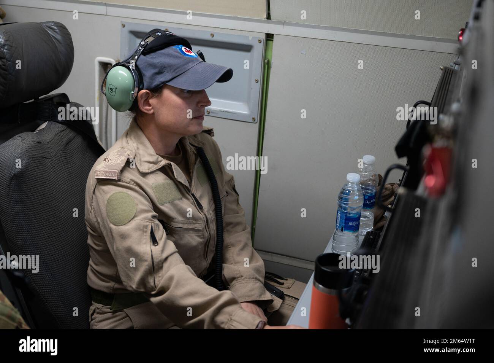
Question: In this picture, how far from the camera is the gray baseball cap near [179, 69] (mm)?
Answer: Approx. 1534 mm.

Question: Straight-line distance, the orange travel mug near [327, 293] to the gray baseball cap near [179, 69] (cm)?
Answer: Approx. 63.3 cm.

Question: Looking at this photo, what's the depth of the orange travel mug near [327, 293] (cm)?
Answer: Approx. 121.7 cm.

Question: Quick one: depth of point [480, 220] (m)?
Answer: Approx. 0.923 m.

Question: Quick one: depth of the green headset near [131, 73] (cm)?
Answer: Approx. 150.2 cm.

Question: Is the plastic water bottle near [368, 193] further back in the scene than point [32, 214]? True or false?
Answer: True.

